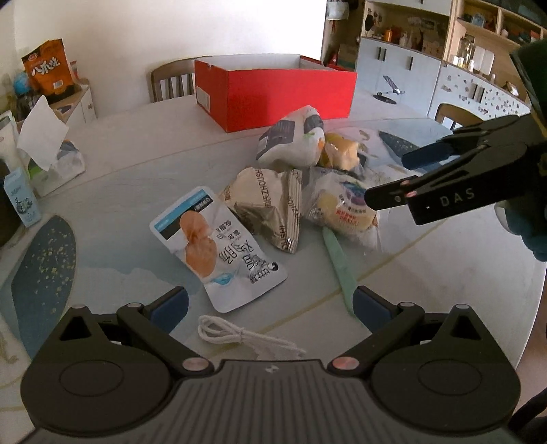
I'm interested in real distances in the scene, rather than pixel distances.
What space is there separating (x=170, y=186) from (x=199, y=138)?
13.4 centimetres

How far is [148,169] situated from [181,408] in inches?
13.22

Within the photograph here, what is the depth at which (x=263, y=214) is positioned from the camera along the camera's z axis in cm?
23.3

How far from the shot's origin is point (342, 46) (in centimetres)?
249.8

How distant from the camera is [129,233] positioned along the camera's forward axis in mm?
230

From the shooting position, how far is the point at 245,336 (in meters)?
0.162

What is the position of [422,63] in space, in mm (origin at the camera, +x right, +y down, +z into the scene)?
(1398, -1559, 1740)

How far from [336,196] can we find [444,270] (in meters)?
0.147

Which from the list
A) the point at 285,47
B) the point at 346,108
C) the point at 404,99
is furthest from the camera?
the point at 404,99

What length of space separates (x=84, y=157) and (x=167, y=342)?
0.436 m

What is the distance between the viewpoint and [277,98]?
39.9cm

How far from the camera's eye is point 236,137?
390mm

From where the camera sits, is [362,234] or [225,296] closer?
[225,296]

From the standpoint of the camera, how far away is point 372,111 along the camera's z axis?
0.579 metres

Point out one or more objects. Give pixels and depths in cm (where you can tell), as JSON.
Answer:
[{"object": "coiled white cord", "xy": [239, 336]}, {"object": "open red box", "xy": [274, 92], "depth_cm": 38.8}, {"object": "clear-wrapped blueberry bun", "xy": [342, 208]}, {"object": "tan foil bag", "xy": [270, 205], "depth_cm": 23.1}, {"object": "green stick", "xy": [338, 263], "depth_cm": 22.1}]

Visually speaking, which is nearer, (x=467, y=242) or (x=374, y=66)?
(x=467, y=242)

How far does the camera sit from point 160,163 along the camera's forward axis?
12.82 inches

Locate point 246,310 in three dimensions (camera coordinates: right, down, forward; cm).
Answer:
(-2.2, 6.3, 18.7)
